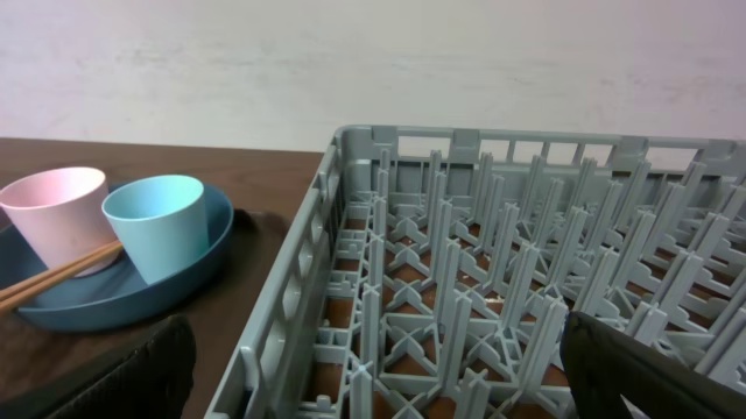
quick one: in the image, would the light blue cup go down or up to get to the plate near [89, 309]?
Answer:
Down
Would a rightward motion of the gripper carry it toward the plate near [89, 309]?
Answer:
No
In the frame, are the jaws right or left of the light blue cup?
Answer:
Right
